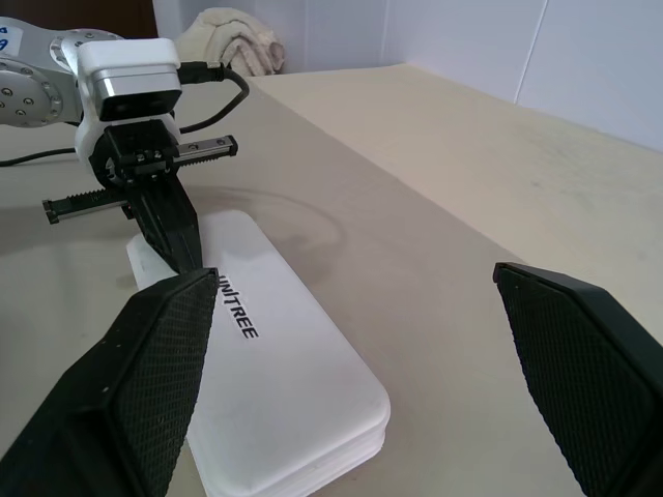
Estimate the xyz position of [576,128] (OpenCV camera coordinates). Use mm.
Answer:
(368, -179, 597)

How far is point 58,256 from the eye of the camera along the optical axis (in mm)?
295

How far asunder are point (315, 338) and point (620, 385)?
6.66 inches

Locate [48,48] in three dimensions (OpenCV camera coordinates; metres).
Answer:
(-0.175, -0.127, 0.253)

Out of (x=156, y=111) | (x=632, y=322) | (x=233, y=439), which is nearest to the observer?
(x=632, y=322)

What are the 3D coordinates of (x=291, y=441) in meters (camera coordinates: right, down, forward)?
(-0.015, 0.082, 0.174)

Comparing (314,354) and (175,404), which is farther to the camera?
(314,354)

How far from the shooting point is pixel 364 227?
34.4 cm

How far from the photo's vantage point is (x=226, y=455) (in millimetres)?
169

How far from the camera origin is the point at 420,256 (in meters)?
0.314

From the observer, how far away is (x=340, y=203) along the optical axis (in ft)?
1.235

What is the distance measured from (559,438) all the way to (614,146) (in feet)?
1.996

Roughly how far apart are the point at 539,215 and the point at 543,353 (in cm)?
34.5

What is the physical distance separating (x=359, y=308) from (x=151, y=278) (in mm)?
129

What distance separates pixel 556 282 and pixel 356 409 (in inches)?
5.17

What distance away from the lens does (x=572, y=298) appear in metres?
0.072

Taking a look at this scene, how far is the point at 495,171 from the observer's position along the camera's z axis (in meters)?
0.459

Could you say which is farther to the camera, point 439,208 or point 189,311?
point 439,208

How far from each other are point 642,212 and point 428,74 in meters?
0.547

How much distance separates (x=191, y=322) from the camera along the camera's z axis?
0.084 metres

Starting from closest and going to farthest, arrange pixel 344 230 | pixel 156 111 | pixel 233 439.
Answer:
1. pixel 233 439
2. pixel 156 111
3. pixel 344 230

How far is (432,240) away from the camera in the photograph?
33.4 cm
